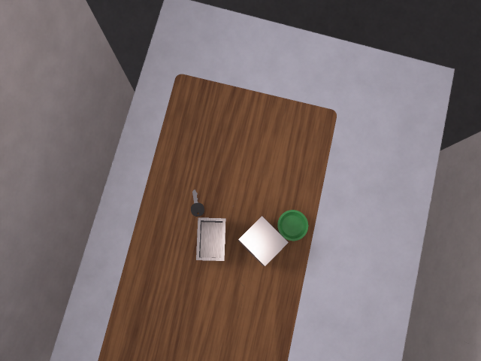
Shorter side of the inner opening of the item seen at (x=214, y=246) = 4 centimeters
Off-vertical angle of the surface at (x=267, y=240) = 90°
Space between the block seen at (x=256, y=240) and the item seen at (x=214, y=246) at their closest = 2 centimeters
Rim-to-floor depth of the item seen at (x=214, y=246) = 4 centimeters
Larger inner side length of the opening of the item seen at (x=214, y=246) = 6 centimeters
